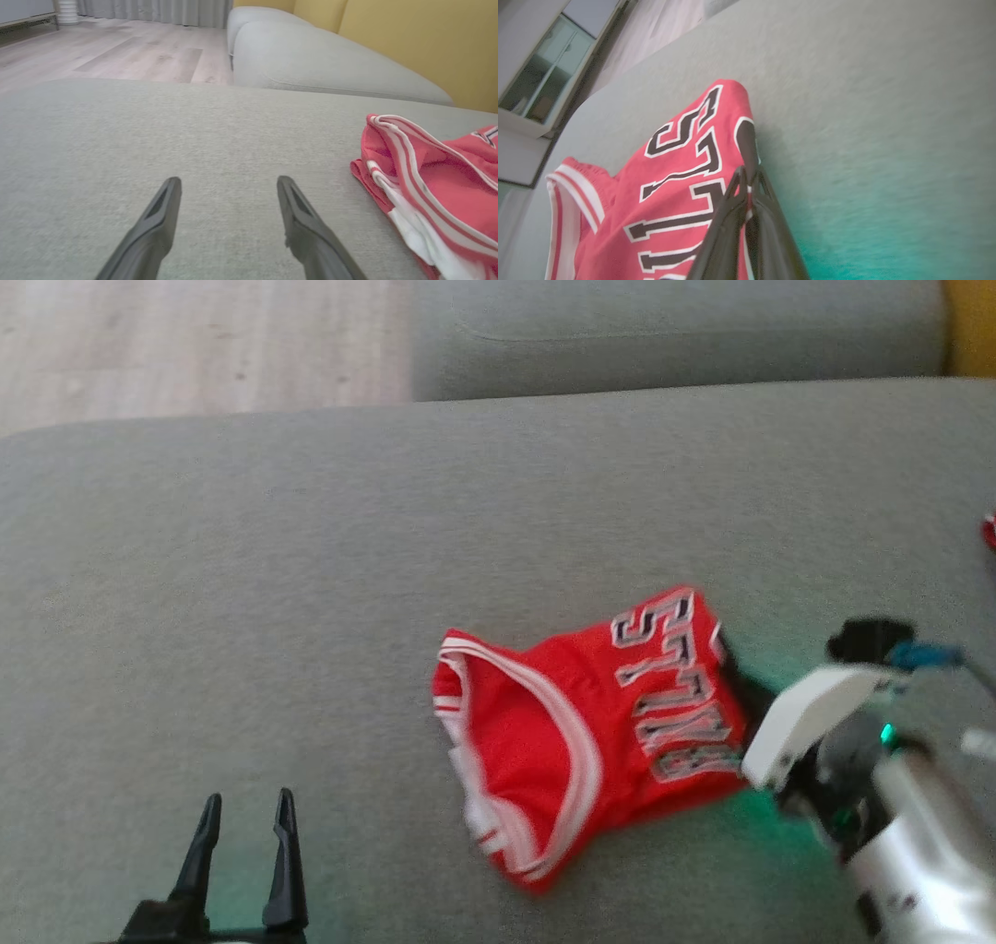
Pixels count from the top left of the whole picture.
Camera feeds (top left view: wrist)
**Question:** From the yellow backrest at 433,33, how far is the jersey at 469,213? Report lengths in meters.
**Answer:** The distance from the yellow backrest at 433,33 to the jersey at 469,213 is 0.947 meters.

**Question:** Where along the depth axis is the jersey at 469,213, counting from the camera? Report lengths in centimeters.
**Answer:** Seen from the camera, the jersey at 469,213 lies at a depth of 17.0 centimeters.

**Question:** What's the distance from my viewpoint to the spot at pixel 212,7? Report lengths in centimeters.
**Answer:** The depth of the spot at pixel 212,7 is 338.6 centimeters.

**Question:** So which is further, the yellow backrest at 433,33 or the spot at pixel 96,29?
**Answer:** For the yellow backrest at 433,33 versus the spot at pixel 96,29, the deeper object is the spot at pixel 96,29.

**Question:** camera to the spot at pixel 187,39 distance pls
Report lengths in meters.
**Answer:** The distance between the lens and the spot at pixel 187,39 is 2.606 meters.

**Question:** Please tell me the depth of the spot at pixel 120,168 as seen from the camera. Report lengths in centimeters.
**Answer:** The spot at pixel 120,168 sits 20.3 centimeters from the camera.

